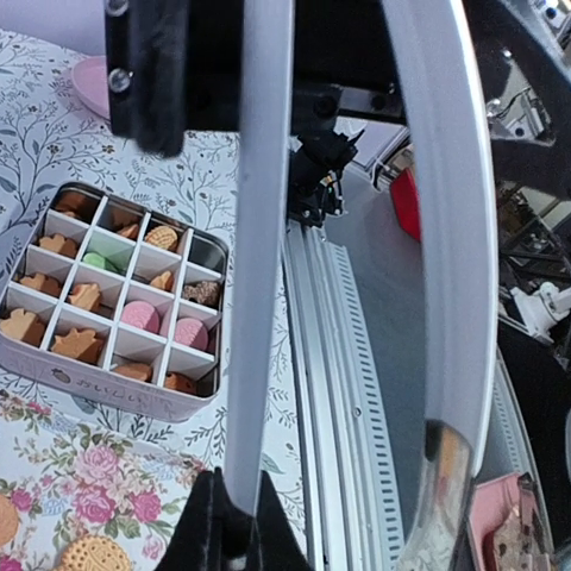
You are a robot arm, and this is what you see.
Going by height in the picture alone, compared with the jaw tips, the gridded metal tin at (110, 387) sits higher.
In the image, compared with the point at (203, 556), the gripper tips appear higher.
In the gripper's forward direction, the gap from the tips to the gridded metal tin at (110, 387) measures 16.3cm.
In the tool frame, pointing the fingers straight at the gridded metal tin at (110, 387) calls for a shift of 9.1cm left and 10.9cm down.
